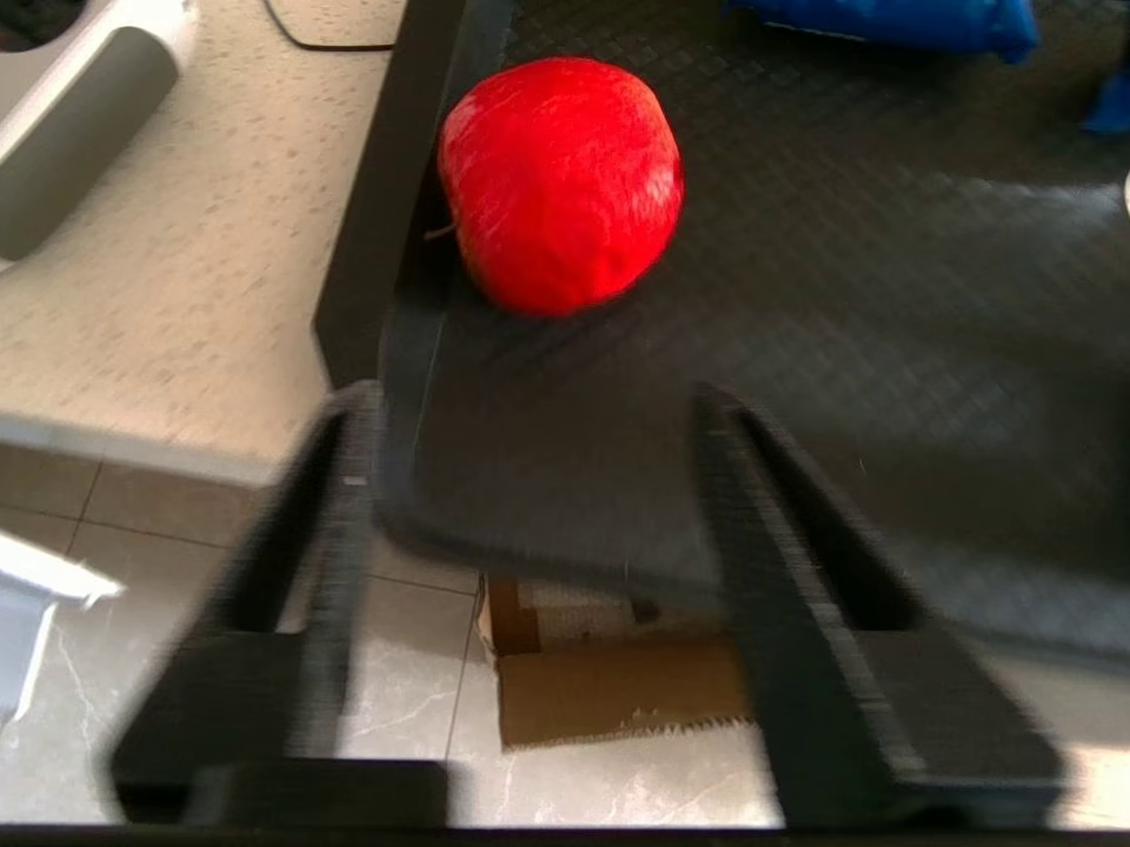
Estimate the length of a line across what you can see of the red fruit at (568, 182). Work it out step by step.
Real size ~ 7.2 cm
Edges: (449, 217), (678, 151)
Size in pixels = sqrt((678 - 449)**2 + (217 - 151)**2) = 238 px
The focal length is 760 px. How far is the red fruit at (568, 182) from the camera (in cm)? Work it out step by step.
Distance from the camera = focal length * real size / size in pixels = 760 * 7.2 / 238 = 23.0 cm
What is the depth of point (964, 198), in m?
0.29
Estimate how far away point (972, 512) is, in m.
0.25
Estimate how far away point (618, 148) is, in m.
0.22
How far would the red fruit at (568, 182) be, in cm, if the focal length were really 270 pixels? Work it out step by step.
Distance from the camera = focal length * real size / size in pixels = 270 * 7.2 / 238 = 8.2 cm
